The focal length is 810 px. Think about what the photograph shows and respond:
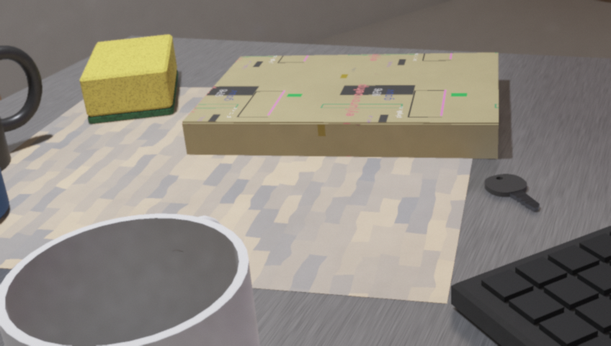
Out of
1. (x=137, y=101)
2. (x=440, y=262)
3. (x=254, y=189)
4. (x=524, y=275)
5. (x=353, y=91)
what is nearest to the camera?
(x=524, y=275)

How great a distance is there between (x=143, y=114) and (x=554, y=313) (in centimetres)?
38.2

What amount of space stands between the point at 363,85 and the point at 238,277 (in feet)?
1.160

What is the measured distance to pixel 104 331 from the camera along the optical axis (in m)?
0.297

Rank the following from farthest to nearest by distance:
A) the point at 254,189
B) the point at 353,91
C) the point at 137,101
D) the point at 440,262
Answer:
1. the point at 137,101
2. the point at 353,91
3. the point at 254,189
4. the point at 440,262

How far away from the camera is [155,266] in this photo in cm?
29.3

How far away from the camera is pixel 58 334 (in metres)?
0.281

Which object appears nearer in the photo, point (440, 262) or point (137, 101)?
point (440, 262)

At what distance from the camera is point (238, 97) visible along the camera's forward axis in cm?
57.8

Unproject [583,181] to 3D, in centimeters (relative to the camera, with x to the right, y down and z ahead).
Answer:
(16.3, 0.5, 47.2)

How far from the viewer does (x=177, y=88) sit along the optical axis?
0.684m

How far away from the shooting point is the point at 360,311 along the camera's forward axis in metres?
0.374

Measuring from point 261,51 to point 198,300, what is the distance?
1.616ft

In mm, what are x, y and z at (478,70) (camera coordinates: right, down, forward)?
(126, -75, 589)

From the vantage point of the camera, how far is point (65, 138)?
1.969ft

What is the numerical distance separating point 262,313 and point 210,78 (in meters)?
0.361

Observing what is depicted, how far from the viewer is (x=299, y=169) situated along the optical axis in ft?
1.698

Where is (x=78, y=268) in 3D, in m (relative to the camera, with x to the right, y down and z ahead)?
(-0.080, 0.034, 0.283)

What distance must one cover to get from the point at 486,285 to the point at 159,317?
0.145 meters

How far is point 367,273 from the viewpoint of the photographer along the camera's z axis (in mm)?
402

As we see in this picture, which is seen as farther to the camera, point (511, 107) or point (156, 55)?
point (156, 55)

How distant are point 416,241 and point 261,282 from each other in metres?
0.086
